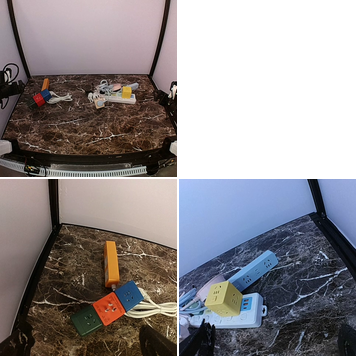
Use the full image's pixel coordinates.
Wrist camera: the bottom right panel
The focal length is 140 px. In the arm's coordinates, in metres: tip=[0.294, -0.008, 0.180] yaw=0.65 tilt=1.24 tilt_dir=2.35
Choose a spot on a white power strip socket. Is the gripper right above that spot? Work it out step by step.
White power strip socket: pixel (249, 318)
Where the gripper would land: (315, 355)
Error right in the image: about -0.126 m
Error up in the image: about 0.085 m
Image right, in the arm's axes = (cos(yaw), sin(yaw)) = (cos(0.65), sin(0.65)) = (0.796, 0.605)
Image up, in the arm's axes = (-sin(yaw), cos(yaw)) = (-0.605, 0.796)
Move = error right * image right + error up * image up = -0.126 * (0.796, 0.605) + 0.085 * (-0.605, 0.796) = (-0.152, -0.009) m
Target = tip + move = (0.294, -0.008) + (-0.152, -0.009) = (0.142, -0.017) m
Length of the move = sqrt((-0.152)^2 + (-0.009)^2) = 0.152 m
Lined up (within 0.02 m)? 0.152 >= 0.02, so no
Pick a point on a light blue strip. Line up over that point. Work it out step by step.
Light blue strip: pixel (254, 270)
Where the gripper would land: (315, 355)
Error right in the image: about -0.125 m
Error up in the image: about 0.216 m
Image right, in the arm's axes = (cos(yaw), sin(yaw)) = (cos(0.65), sin(0.65)) = (0.796, 0.605)
Image up, in the arm's axes = (-sin(yaw), cos(yaw)) = (-0.605, 0.796)
Move = error right * image right + error up * image up = -0.125 * (0.796, 0.605) + 0.216 * (-0.605, 0.796) = (-0.230, 0.096) m
Target = tip + move = (0.294, -0.008) + (-0.230, 0.096) = (0.064, 0.088) m
Length of the move = sqrt((-0.230)^2 + 0.096^2) = 0.249 m
Lined up before moving (within 0.02 m)? 0.249 >= 0.02, so no
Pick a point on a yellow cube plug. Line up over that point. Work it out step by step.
Yellow cube plug: pixel (222, 298)
Where the gripper would land: (315, 355)
Error right in the image: about -0.159 m
Error up in the image: about 0.105 m
Image right, in the arm's axes = (cos(yaw), sin(yaw)) = (cos(0.65), sin(0.65)) = (0.796, 0.605)
Image up, in the arm's axes = (-sin(yaw), cos(yaw)) = (-0.605, 0.796)
Move = error right * image right + error up * image up = -0.159 * (0.796, 0.605) + 0.105 * (-0.605, 0.796) = (-0.190, -0.013) m
Target = tip + move = (0.294, -0.008) + (-0.190, -0.013) = (0.104, -0.021) m
Length of the move = sqrt((-0.190)^2 + (-0.013)^2) = 0.190 m
Lined up before moving (within 0.02 m)? 0.190 >= 0.02, so no
